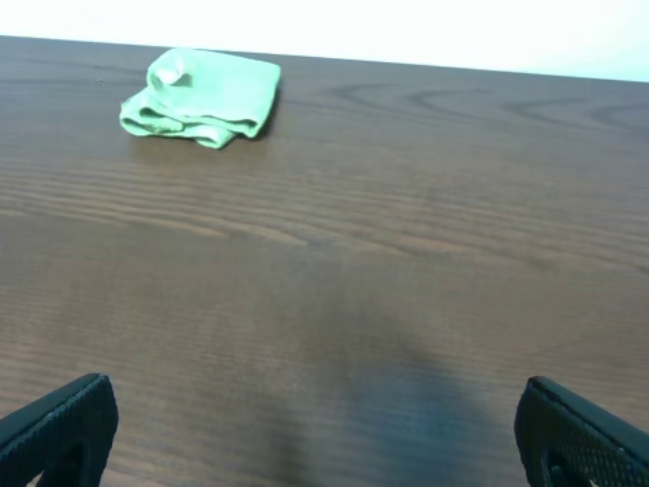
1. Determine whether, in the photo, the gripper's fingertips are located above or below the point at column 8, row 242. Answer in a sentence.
In the photo, the gripper's fingertips are below the point at column 8, row 242.
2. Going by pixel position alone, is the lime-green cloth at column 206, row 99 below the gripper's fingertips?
No.
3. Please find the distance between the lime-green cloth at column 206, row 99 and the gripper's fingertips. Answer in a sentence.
Measured at the fingertips, my distance to the lime-green cloth at column 206, row 99 is 0.386 m.
